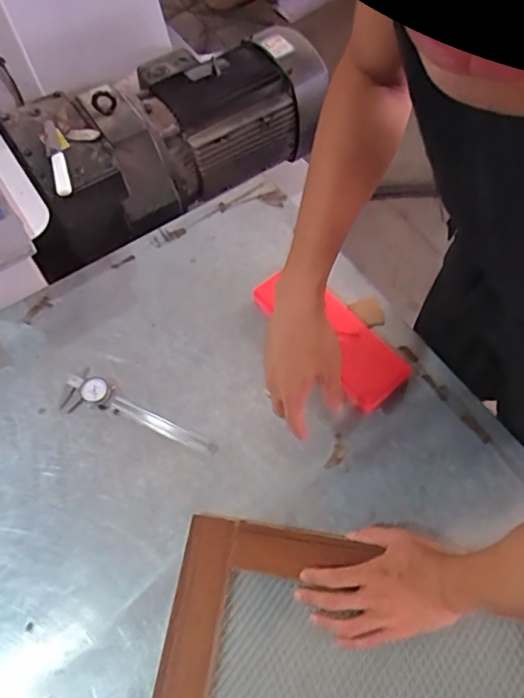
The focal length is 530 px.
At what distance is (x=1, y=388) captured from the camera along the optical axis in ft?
2.436

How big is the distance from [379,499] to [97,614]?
36.4 centimetres

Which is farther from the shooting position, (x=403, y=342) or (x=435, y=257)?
(x=435, y=257)

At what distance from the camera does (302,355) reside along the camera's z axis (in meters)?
0.554

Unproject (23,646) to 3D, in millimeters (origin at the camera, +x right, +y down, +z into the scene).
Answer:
(-271, 338, 604)

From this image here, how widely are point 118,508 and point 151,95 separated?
68.5 cm

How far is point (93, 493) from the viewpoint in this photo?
2.263ft

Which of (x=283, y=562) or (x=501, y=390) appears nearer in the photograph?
(x=283, y=562)

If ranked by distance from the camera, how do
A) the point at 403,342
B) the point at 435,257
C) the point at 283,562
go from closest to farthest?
the point at 283,562, the point at 403,342, the point at 435,257

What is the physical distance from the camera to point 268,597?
61.8 cm

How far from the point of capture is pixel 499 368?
0.682 m

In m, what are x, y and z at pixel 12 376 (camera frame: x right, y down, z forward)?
(-0.352, 0.039, 0.749)

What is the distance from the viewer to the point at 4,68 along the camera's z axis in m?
0.922

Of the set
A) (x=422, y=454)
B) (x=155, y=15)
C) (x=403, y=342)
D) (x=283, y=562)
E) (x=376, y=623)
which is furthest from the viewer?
(x=155, y=15)

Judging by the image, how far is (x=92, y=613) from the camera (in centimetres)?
62.1

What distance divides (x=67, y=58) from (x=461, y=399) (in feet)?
3.020

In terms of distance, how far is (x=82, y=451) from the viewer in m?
0.713

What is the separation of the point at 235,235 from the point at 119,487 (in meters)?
0.430

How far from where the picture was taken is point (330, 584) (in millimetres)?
589

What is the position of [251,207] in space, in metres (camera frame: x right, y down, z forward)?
(-0.017, -0.235, 0.886)

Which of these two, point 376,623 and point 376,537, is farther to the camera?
point 376,537

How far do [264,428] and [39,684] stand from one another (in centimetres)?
38.4

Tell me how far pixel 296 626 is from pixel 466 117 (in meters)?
0.543
